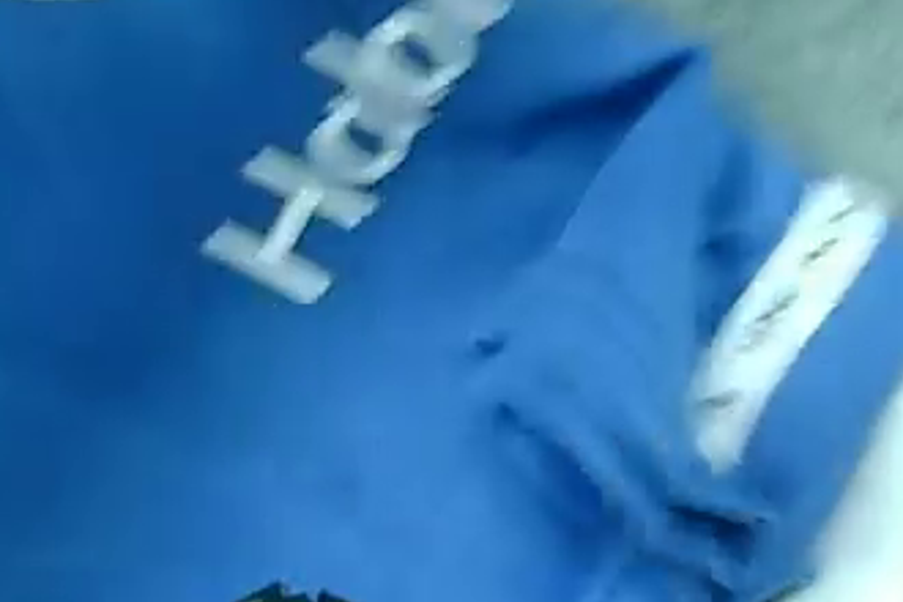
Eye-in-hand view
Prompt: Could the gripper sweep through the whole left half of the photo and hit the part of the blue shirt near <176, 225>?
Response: Yes

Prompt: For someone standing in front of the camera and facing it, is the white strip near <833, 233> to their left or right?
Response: Left

